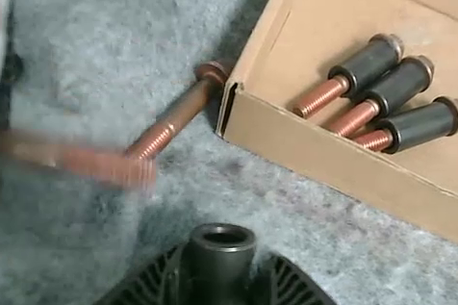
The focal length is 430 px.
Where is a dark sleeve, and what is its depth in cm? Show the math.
Location: (216, 301)
Endpoints: (178, 291), (249, 297)
Span in pixels = sqrt((249 - 178)**2 + (297 - 291)**2) = 71 px
Actual span ~ 1.9 cm
Depth = focal length * actual span / span in pixels = 430 * 1.9 / 71 = 11.5 cm
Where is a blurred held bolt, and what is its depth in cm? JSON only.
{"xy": [70, 161], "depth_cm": 17.5}
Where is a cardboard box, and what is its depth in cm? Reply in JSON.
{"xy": [358, 170], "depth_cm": 18.4}
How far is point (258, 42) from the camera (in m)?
0.181
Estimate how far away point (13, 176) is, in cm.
17.4
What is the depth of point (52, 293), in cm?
15.7
